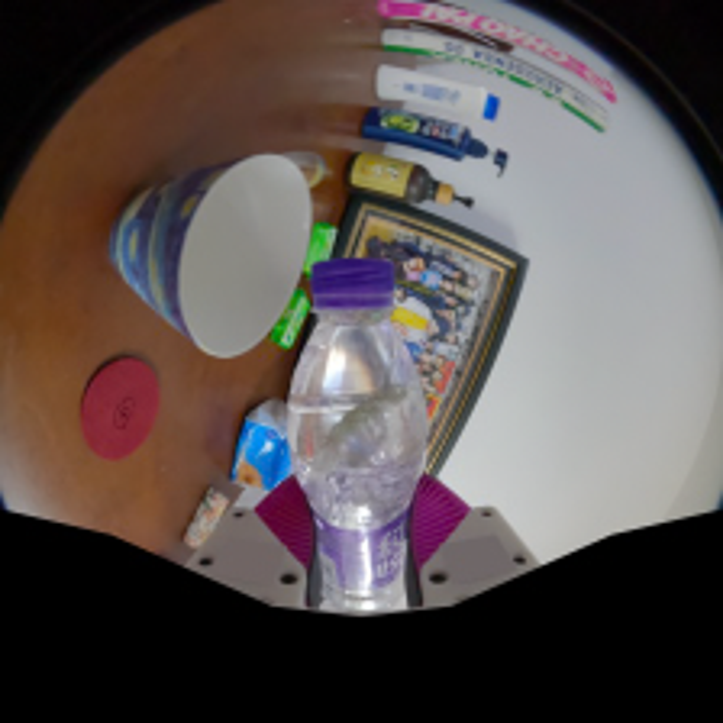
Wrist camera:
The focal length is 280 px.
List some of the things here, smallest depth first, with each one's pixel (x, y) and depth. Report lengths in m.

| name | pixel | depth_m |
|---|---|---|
| dark blue pump bottle | [443, 137] | 0.308 |
| small patterned packet | [211, 508] | 0.320 |
| green small box | [324, 234] | 0.371 |
| green small box | [295, 314] | 0.385 |
| blue snack packet | [263, 453] | 0.391 |
| framed group photo | [456, 288] | 0.476 |

